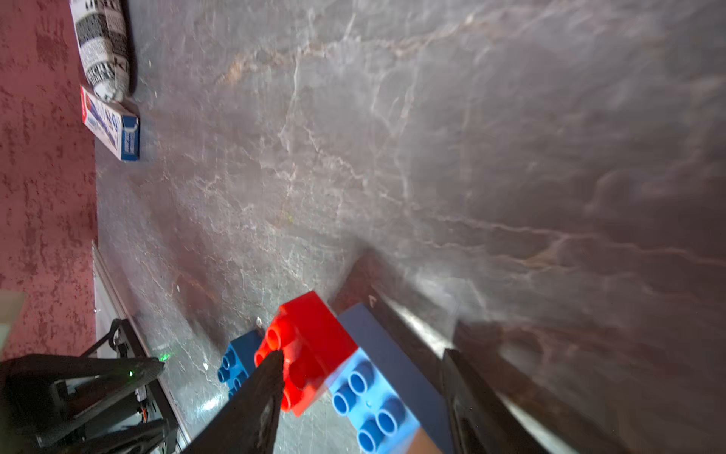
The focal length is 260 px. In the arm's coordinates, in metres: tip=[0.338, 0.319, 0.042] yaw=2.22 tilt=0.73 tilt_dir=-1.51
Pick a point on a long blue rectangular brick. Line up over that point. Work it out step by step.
Long blue rectangular brick: pixel (373, 396)
Where the gripper would land: (380, 351)
Error right in the picture: about 0.001 m
Error up in the picture: about -0.016 m
Picture right, in the arm's axes = (cos(yaw), sin(yaw)) = (cos(2.22), sin(2.22)) = (-0.605, 0.797)
Picture up, in the arm's axes = (-sin(yaw), cos(yaw)) = (-0.797, -0.605)
Move = error right * picture right + error up * picture up = 0.001 * (-0.605, 0.797) + (-0.016) * (-0.797, -0.605) = (0.012, 0.010) m
New position = tip + move = (0.338, 0.319) + (0.012, 0.010) = (0.350, 0.329) m
Length of the move = sqrt(0.012^2 + 0.010^2) = 0.016 m
Lined up before moving (within 0.02 m)? 0.016 < 0.02, so yes
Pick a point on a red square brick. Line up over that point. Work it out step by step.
Red square brick: pixel (314, 334)
Where the gripper would land: (380, 351)
Error right in the picture: about -0.022 m
Error up in the picture: about 0.007 m
Picture right, in the arm's axes = (cos(yaw), sin(yaw)) = (cos(2.22), sin(2.22)) = (-0.605, 0.797)
Picture up, in the arm's axes = (-sin(yaw), cos(yaw)) = (-0.797, -0.605)
Move = error right * picture right + error up * picture up = -0.022 * (-0.605, 0.797) + 0.007 * (-0.797, -0.605) = (0.008, -0.022) m
New position = tip + move = (0.338, 0.319) + (0.008, -0.022) = (0.346, 0.297) m
Length of the move = sqrt(0.008^2 + (-0.022)^2) = 0.023 m
Lined up before moving (within 0.02 m)? 0.023 >= 0.02, so no
